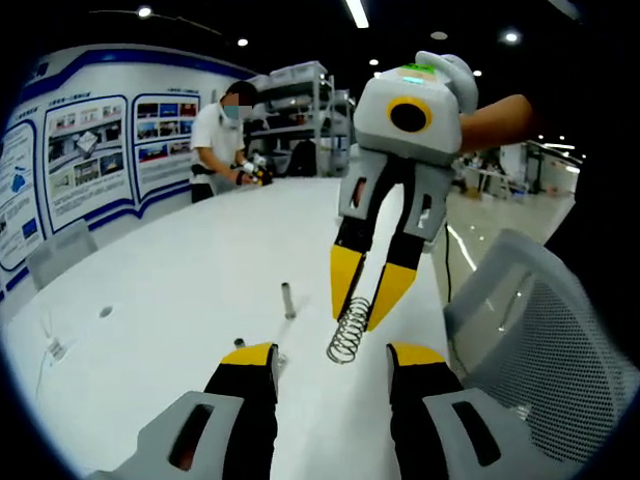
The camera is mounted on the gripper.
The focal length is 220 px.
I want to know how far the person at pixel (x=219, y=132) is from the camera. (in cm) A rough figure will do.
123cm
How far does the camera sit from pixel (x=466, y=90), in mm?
93mm
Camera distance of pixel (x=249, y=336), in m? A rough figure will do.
0.27m
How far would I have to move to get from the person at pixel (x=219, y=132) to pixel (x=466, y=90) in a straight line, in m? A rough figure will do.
1.50m
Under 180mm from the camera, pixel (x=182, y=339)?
No
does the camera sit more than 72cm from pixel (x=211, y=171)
Yes
